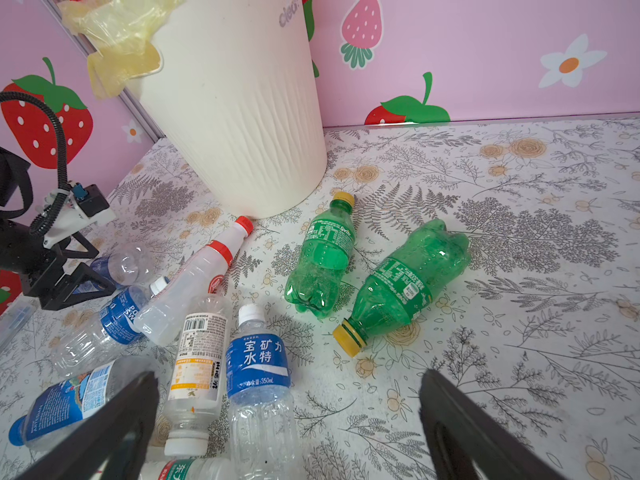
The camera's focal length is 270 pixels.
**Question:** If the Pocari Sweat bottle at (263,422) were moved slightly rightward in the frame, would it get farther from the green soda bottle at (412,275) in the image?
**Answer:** no

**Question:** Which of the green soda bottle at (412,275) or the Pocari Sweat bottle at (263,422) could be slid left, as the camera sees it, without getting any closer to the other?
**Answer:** the Pocari Sweat bottle

